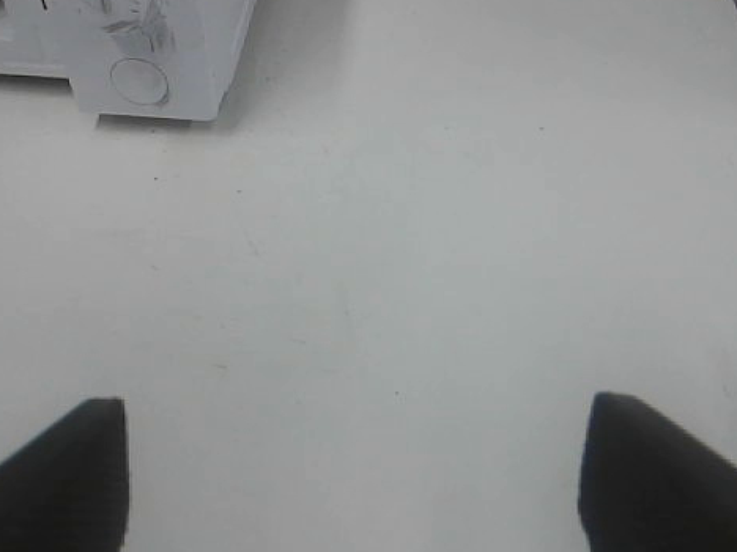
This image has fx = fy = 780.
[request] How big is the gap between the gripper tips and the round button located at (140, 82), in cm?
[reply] 43.0
